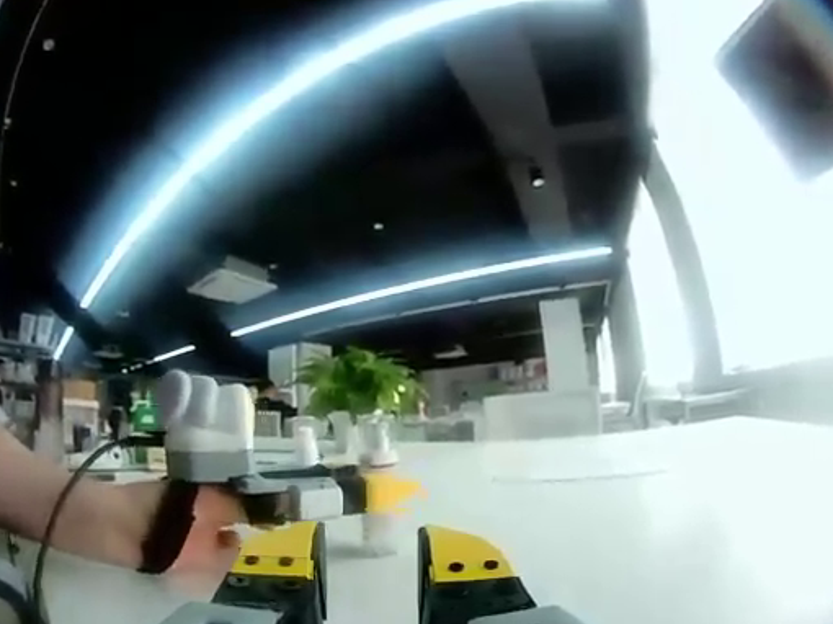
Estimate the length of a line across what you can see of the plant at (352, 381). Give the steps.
Real size ≈ 32.0 cm
Edge pixels: (306, 384), (415, 377)
Apparent size = sqrt((415 - 306)^2 + (384 - 377)^2) = 109 px
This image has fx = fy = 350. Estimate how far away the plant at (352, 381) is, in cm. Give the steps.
Depth = focal length * real size / apparent size = 350 * 32.0 / 109 = 102.8 cm
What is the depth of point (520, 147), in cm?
217.6
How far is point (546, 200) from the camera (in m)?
2.739
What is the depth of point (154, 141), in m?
1.763
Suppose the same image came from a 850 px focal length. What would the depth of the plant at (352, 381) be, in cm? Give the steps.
Depth = focal length * real size / apparent size = 850 * 32.0 / 109 = 249.5 cm
